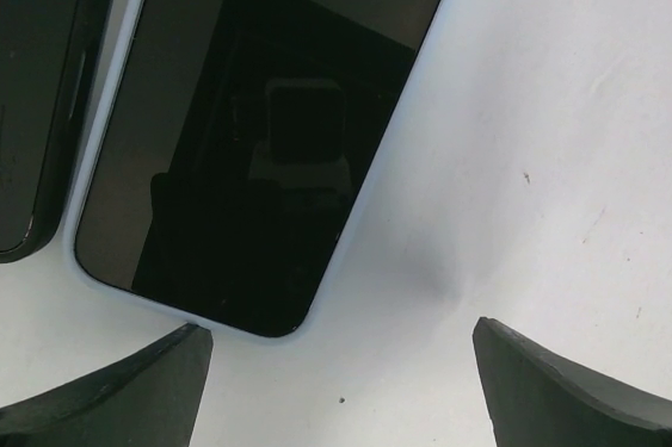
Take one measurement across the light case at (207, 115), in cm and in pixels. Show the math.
Real size ≈ 7.6 cm
Edges: (105, 85), (381, 168)
Size in the image = √((381 − 105)² + (168 − 85)²) = 288 px
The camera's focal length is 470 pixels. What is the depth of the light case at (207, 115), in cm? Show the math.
Distance = focal length × real size / size in the image = 470 × 7.6 / 288 = 12.4 cm
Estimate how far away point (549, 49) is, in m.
0.138
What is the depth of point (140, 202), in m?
0.127
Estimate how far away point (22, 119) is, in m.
0.113
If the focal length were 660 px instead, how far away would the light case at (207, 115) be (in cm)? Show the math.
Distance = focal length × real size / size in the image = 660 × 7.6 / 288 = 17.4 cm
